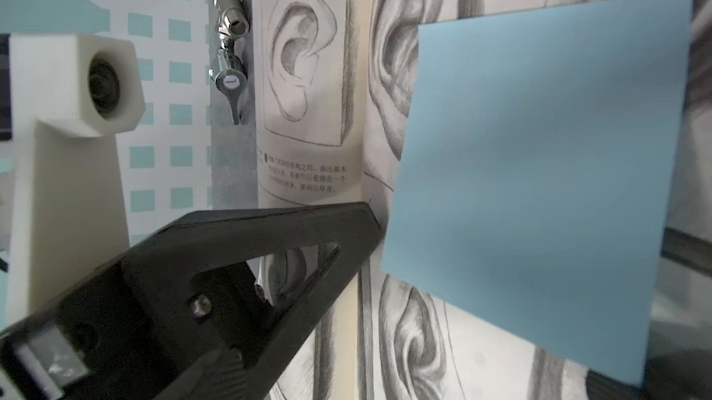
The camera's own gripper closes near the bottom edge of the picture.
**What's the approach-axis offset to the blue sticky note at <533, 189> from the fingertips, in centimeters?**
2.7

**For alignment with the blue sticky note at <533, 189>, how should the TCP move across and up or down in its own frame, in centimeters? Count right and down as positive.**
(3.0, -3.3)

